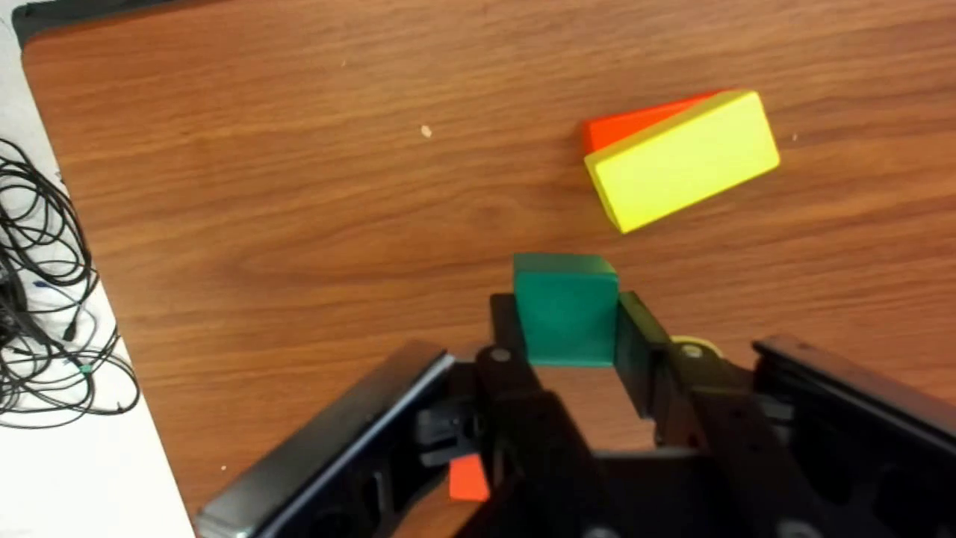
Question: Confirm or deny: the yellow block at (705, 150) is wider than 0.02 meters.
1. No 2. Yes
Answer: 2.

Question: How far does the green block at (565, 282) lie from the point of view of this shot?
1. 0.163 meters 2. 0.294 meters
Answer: 1.

